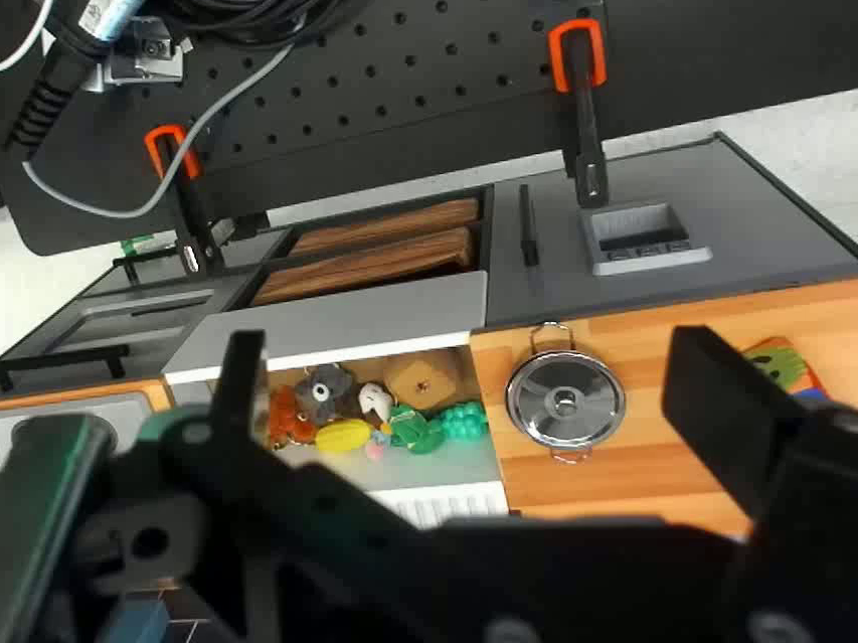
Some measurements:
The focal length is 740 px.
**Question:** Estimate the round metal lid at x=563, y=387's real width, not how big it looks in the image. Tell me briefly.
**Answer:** 10.2 centimetres, roughly.

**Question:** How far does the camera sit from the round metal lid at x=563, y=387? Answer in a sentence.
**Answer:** That's 66.3 centimetres.

